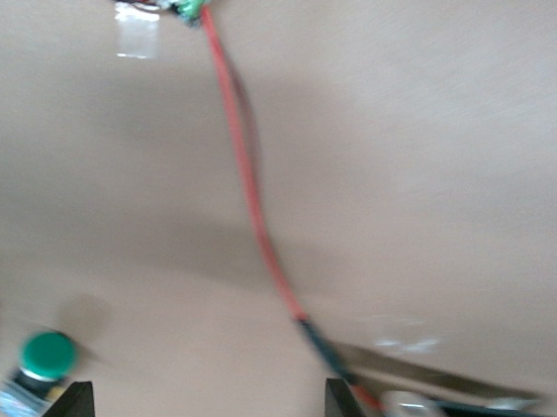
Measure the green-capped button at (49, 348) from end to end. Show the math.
Physical span ≈ 3.6 cm
Opposite edges: (49, 332), (49, 379)
Apparent span = 379 - 332 = 47 px
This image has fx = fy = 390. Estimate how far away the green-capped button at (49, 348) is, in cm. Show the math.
Distance from the camera = focal length * physical span / apparent span = 390 * 3.6 / 47 = 29.9 cm
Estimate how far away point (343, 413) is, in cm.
12.2
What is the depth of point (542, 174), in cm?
20.6
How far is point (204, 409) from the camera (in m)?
0.312
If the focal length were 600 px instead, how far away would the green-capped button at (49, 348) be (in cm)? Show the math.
Distance from the camera = focal length * physical span / apparent span = 600 * 3.6 / 47 = 46.0 cm
